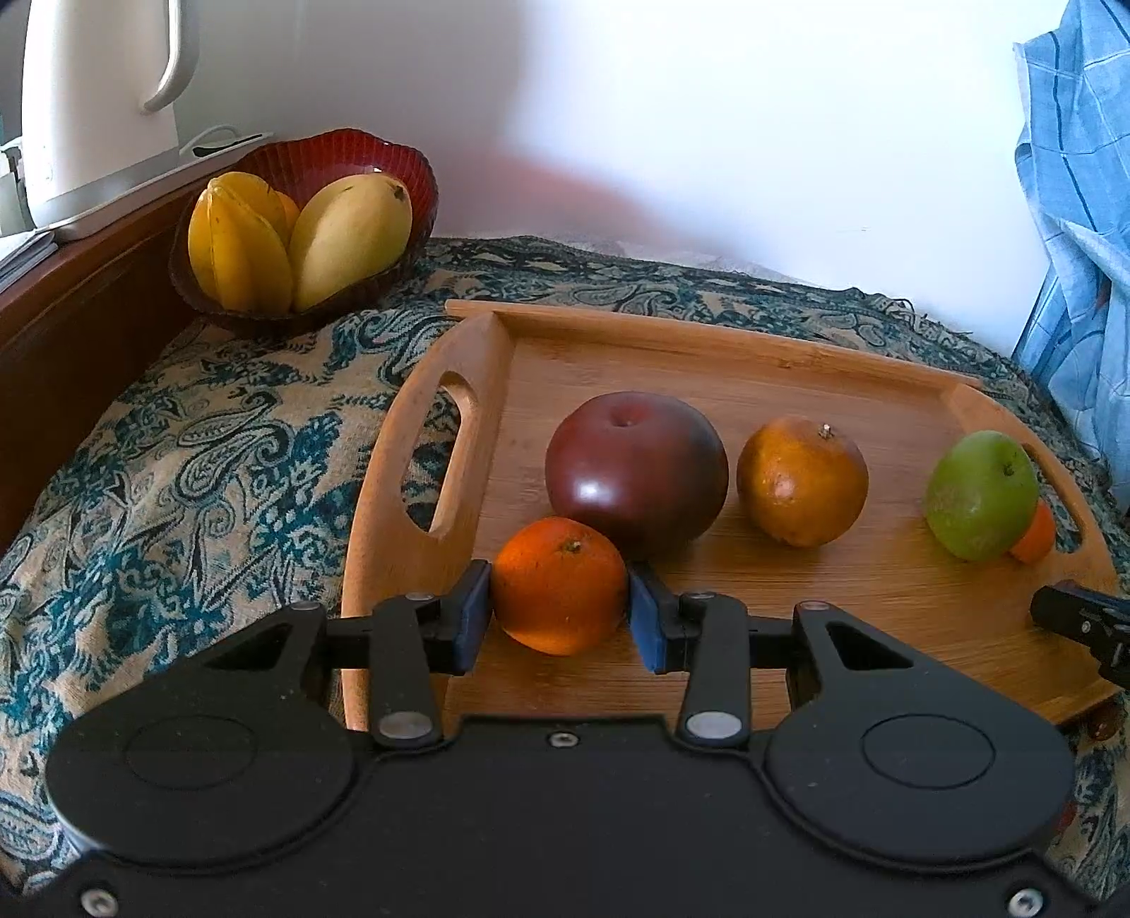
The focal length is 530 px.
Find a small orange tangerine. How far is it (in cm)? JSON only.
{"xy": [558, 594], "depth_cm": 13.1}
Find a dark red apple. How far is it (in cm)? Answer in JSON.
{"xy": [636, 470], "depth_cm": 16.8}
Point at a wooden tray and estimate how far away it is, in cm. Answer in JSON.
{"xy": [742, 354], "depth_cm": 30.3}
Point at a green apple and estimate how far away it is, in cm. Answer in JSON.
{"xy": [982, 495], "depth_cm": 17.0}
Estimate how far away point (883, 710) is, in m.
0.056
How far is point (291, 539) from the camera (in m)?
0.189
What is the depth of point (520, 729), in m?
0.061
